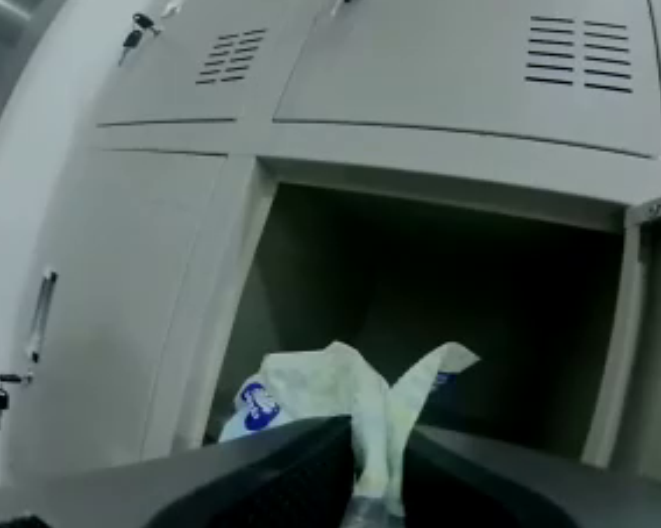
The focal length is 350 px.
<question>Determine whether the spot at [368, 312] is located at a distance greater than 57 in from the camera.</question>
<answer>No</answer>
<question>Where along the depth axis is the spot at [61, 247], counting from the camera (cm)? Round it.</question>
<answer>Roughly 36 cm from the viewpoint.</answer>
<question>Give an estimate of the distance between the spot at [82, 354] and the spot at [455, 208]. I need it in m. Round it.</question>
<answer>That's roughly 0.35 m.</answer>
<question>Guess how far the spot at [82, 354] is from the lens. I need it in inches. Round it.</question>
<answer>Roughly 12 in.</answer>
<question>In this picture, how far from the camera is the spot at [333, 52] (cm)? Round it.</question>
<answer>25 cm from the camera.</answer>
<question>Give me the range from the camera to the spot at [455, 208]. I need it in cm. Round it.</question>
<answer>21 cm, roughly.</answer>
